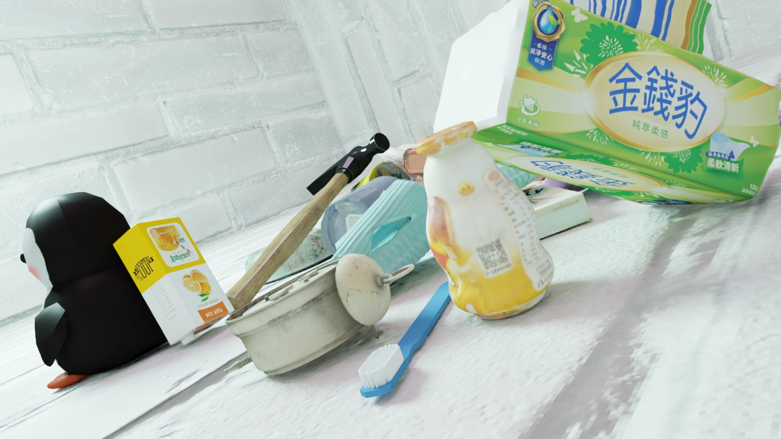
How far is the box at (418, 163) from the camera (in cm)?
68.8
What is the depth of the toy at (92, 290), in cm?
58.3
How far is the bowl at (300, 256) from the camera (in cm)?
81.7
